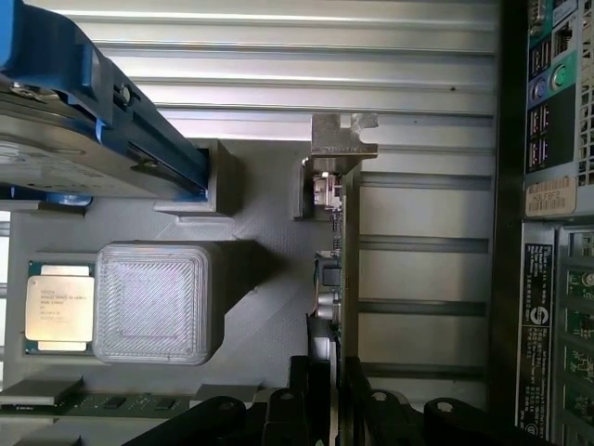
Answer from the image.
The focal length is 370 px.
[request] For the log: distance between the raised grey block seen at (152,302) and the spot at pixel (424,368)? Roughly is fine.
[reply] Looks like 8 inches.
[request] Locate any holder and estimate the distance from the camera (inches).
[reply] (268,280), 9 inches
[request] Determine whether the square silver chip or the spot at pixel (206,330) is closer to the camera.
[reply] It looks like the spot at pixel (206,330) is nearer.
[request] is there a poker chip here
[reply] No.
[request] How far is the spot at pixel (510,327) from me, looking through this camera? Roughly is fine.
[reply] About 8 inches.
